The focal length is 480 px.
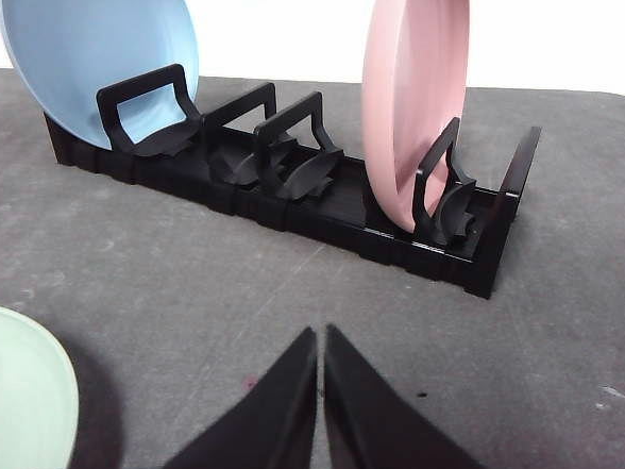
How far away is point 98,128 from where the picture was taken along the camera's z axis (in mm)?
426

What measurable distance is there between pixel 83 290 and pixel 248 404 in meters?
0.27

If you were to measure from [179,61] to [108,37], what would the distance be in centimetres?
7.5

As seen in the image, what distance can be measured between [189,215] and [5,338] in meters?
0.16

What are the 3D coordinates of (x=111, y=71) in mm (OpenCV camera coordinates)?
(-186, -150, 446)

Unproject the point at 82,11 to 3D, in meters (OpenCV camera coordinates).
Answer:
(-0.200, -0.194, 0.419)

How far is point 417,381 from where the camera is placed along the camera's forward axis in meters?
0.26

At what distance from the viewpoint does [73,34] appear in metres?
0.41

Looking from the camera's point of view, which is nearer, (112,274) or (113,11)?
(112,274)

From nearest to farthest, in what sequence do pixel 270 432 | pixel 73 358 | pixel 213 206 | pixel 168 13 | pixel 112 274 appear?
1. pixel 270 432
2. pixel 73 358
3. pixel 112 274
4. pixel 213 206
5. pixel 168 13

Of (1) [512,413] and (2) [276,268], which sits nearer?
(1) [512,413]

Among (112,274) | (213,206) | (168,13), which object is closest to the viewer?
(112,274)

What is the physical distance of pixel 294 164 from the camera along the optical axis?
0.45m

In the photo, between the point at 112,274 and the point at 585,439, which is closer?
the point at 585,439

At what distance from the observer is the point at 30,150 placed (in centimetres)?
47.9

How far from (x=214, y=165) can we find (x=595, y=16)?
0.57m

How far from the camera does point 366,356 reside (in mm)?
272

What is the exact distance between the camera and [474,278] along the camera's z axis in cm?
31.5

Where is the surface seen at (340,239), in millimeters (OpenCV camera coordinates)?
(21, 4, 355)

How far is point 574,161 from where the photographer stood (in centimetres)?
49.7

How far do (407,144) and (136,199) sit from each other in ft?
0.75

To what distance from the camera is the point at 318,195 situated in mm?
407

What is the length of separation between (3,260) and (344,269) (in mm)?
235
